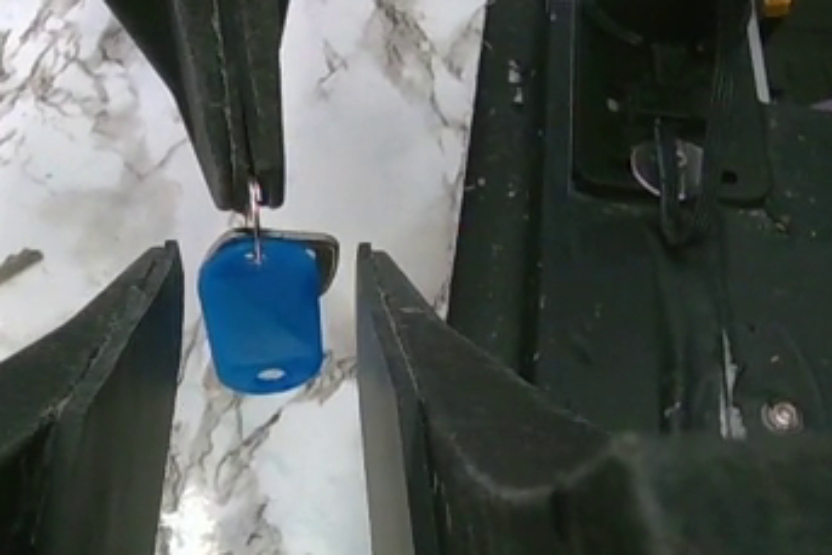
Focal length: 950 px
Can you confirm whether the blue key is wider than 0.04 meters? -> Nope.
For the blue key to end up horizontally centred in the image, which way sideways does it need to move? -> right
